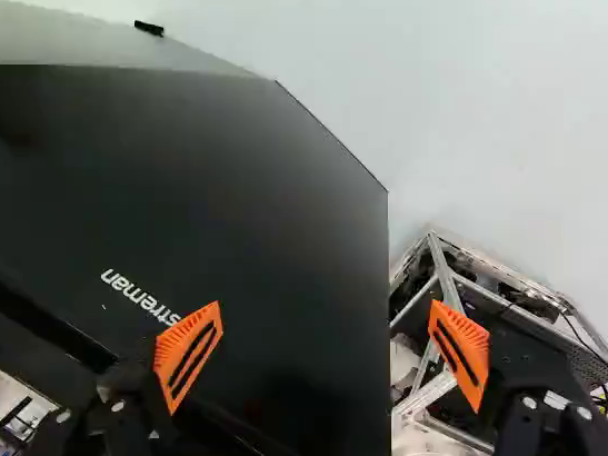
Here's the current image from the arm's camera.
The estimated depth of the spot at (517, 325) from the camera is 22 inches.
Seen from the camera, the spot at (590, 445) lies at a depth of 3 inches.
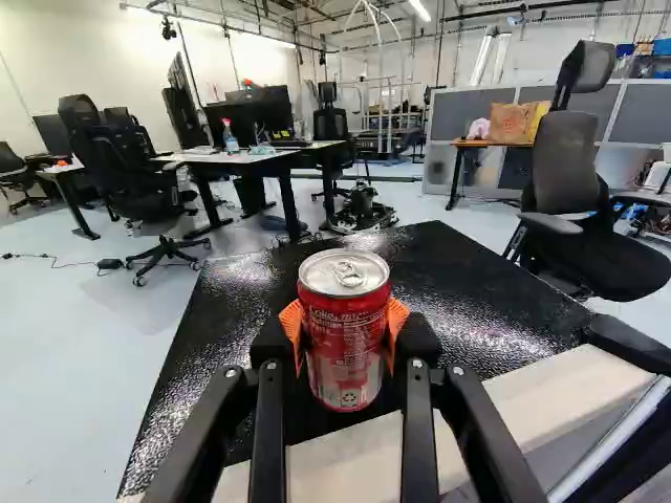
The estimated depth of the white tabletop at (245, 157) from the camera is 63 inches.
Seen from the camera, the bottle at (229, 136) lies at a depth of 72 inches.
